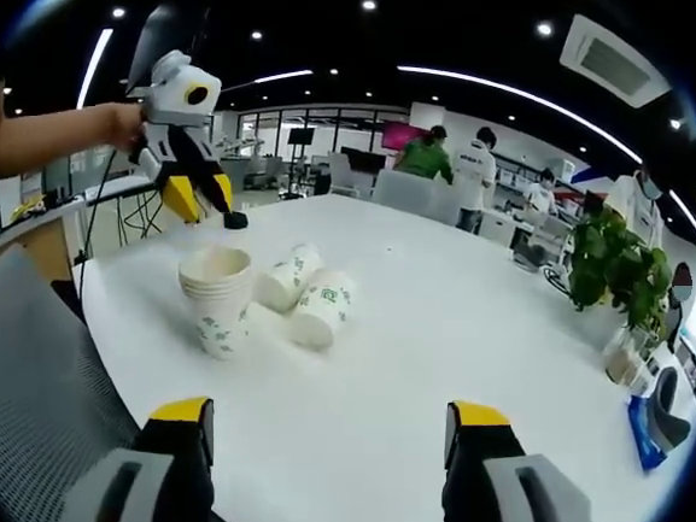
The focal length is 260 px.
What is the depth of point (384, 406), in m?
0.225
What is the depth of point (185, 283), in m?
0.200
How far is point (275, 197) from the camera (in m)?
4.561
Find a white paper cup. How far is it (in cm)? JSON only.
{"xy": [322, 309], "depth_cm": 27.0}
